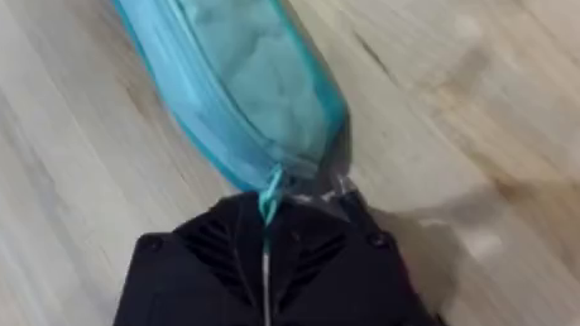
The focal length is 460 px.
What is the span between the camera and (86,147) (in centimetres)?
32.2

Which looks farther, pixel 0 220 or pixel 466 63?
pixel 0 220

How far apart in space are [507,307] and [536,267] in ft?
0.077

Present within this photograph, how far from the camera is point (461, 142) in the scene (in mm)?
234

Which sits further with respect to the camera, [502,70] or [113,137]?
[113,137]

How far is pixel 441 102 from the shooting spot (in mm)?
238

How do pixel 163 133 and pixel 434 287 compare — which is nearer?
pixel 434 287

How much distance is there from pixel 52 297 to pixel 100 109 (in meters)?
0.144

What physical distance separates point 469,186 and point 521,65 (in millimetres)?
62

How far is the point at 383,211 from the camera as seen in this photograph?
24.6 centimetres

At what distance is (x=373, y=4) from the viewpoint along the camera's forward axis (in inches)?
9.94

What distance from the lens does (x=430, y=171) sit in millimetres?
239

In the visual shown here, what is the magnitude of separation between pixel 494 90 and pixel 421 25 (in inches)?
1.93

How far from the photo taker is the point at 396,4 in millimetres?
248

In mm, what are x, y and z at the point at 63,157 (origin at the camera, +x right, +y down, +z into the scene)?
(-166, -4, 330)

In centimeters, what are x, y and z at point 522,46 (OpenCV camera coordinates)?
(10.9, -5.5, 22.6)

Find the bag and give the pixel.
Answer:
(233, 65)

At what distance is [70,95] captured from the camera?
330mm
